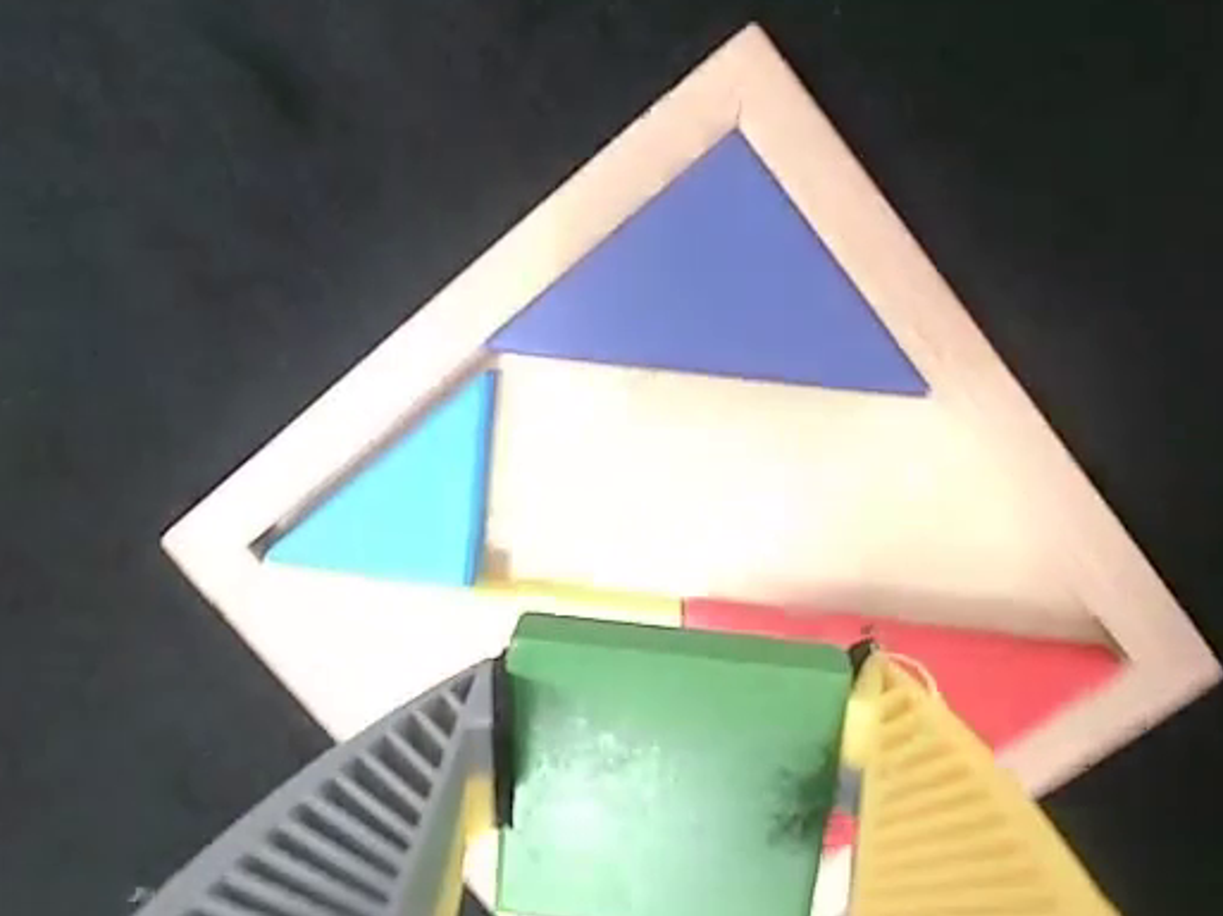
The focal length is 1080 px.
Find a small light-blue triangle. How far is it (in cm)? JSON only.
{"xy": [406, 516], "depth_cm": 17.1}
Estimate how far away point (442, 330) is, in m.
0.163
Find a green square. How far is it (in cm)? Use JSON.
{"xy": [675, 752], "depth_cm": 12.4}
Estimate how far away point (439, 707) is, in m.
0.119
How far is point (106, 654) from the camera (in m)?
0.188
